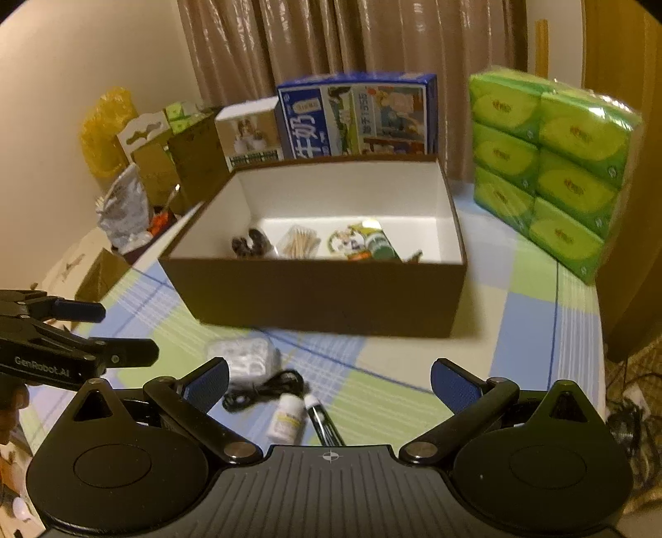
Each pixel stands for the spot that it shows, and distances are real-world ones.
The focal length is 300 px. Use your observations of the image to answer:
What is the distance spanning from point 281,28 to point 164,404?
1669 mm

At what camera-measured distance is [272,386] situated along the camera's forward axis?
0.994ft

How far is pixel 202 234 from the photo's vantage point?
0.410m

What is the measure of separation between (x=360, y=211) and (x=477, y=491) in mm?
495

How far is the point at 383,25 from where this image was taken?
38.27 inches

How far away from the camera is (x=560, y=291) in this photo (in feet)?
1.122

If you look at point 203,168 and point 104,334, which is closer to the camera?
point 104,334

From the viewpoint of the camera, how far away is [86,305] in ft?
0.684

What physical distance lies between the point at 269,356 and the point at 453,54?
4.372ft

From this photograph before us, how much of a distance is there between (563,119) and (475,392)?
1.215 ft

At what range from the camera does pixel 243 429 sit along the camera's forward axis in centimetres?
29.2

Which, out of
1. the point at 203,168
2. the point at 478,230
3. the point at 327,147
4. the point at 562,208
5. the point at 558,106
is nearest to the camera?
the point at 558,106

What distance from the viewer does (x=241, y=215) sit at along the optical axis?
51.8cm

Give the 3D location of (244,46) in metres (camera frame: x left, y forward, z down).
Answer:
(0.449, 1.223, -1.269)

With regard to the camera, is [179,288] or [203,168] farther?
[203,168]

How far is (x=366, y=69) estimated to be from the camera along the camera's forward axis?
1145 millimetres

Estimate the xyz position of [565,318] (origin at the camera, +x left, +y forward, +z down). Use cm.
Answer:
(-30.5, 31.3, 4.2)

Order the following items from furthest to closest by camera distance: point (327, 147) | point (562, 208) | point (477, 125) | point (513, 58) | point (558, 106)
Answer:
1. point (513, 58)
2. point (327, 147)
3. point (477, 125)
4. point (562, 208)
5. point (558, 106)

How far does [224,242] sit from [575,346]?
521 millimetres

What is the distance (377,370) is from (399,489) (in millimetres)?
284

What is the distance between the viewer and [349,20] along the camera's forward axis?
3.237 ft

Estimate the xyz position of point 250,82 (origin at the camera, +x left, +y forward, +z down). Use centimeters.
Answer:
(43.5, 139.2, -112.4)

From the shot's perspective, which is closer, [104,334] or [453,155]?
[104,334]
